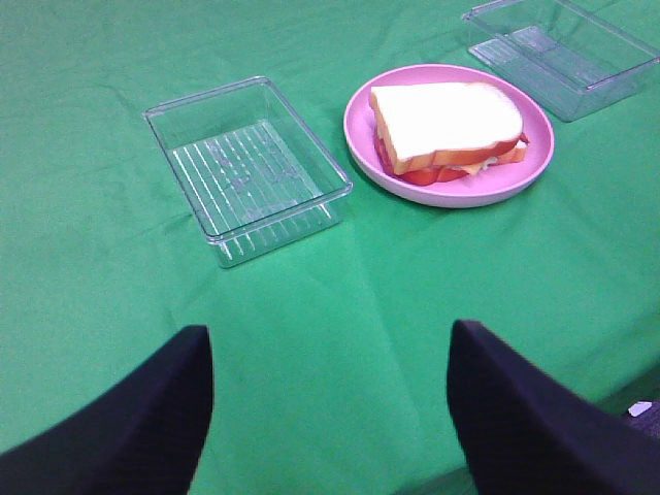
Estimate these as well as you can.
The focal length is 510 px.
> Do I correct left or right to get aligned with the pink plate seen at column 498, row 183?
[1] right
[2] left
1
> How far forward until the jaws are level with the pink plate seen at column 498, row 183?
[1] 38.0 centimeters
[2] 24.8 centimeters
1
